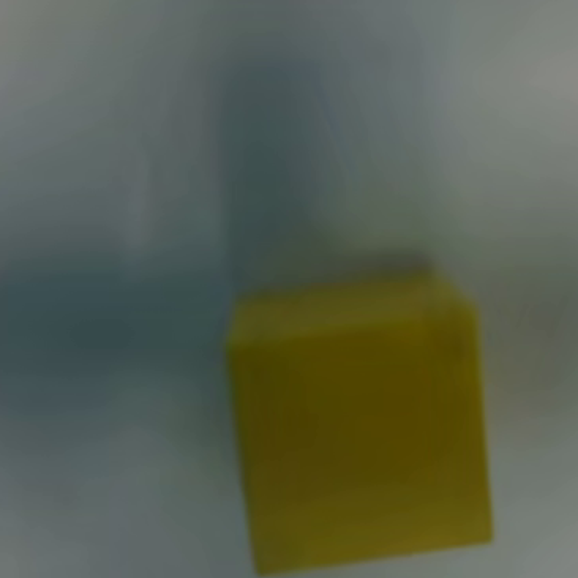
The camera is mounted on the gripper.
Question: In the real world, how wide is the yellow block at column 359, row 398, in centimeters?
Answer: 4.5 centimeters

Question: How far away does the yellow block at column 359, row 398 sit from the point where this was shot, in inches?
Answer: 6.8 inches

